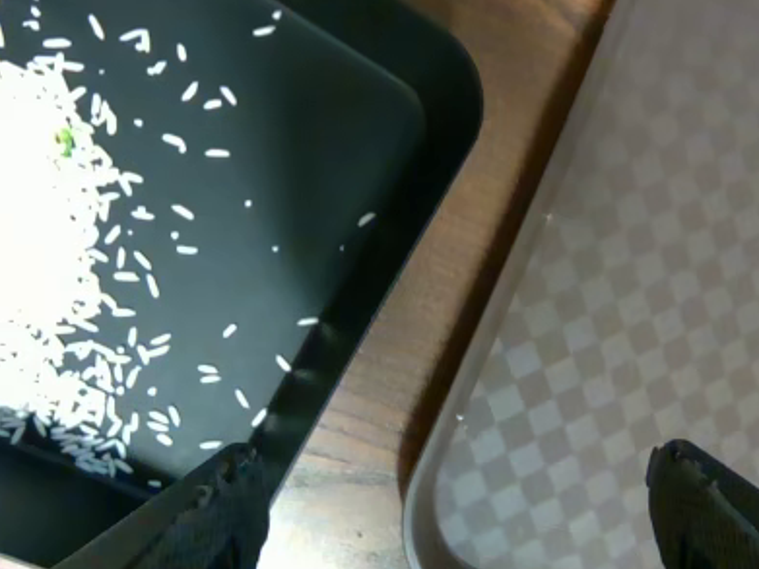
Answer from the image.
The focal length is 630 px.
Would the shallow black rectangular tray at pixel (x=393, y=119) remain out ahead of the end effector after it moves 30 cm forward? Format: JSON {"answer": false}
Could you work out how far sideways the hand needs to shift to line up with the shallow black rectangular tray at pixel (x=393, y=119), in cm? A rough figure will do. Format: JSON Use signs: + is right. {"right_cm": -2}
